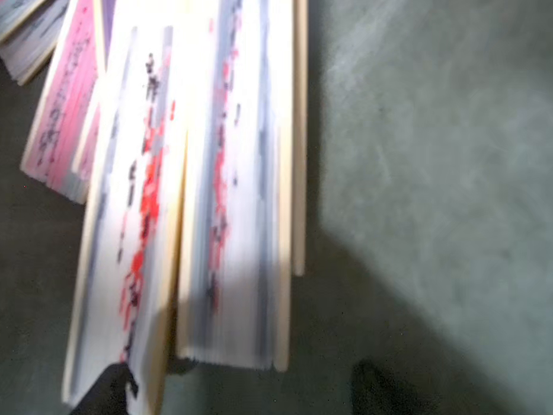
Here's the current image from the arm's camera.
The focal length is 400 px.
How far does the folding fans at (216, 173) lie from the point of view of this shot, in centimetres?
Approximately 10.2 centimetres.
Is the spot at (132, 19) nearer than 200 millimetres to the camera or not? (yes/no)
Yes
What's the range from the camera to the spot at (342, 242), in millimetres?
Its depth is about 117 millimetres.
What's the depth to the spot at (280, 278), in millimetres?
Depth: 100 millimetres.
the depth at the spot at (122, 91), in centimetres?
11.3 centimetres, roughly.
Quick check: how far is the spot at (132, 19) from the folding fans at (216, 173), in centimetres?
Around 5.7 centimetres.
